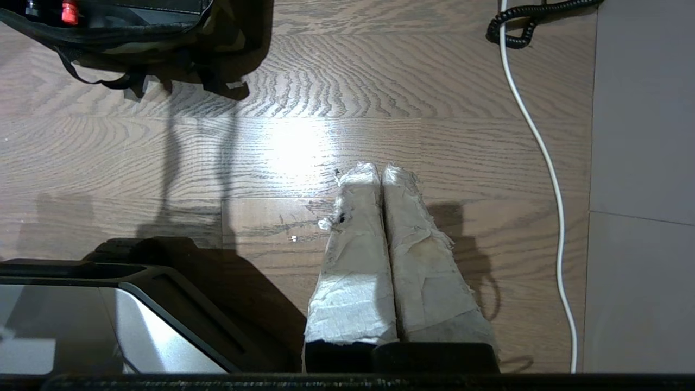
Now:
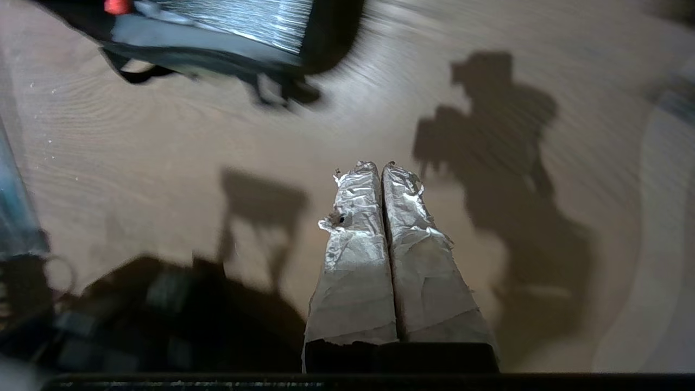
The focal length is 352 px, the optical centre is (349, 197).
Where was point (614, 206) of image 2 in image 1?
[513, 134]
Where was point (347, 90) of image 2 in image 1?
[270, 84]
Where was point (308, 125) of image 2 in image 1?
[242, 120]
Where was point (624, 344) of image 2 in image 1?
[577, 268]
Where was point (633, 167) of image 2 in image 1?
[513, 99]
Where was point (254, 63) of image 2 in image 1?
[182, 33]
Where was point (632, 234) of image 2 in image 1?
[537, 155]
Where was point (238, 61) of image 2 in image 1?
[168, 33]
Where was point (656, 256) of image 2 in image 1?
[563, 170]
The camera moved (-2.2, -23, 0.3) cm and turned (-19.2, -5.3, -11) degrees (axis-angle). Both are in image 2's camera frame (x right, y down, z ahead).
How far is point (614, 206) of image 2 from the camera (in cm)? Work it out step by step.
In image 1: (513, 134)
Lens distortion: small
With the camera's turn undone = (513, 134) rotated by (19.2, 5.3, 11) degrees = (600, 36)
Disparity in y = 36 - 206 = -170 px
Pixels from centre = 36 - 197 = -161 px
Depth = (focal length · move down - pixels from centre · move ahead) / disparity = (352 · (-23) - (-161) · 0.3) / (-170) = (-8096 - (-48.3)) / (-170) = -8047.7 / (-170) = 47.3 cm
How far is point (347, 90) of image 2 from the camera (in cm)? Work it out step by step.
In image 1: (270, 84)
Lens distortion: small
With the camera's turn undone = (270, 84) rotated by (19.2, 5.3, 11) degrees = (331, -78)
Disparity in y = -78 - 90 = -168 px
Pixels from centre = -78 - 197 = -275 px
Depth = (focal length · move down - pixels from centre · move ahead) / disparity = (352 · (-23) - (-275) · 0.3) / (-168) = (-8096 - (-82.5)) / (-168) = -8013.5 / (-168) = 47.7 cm
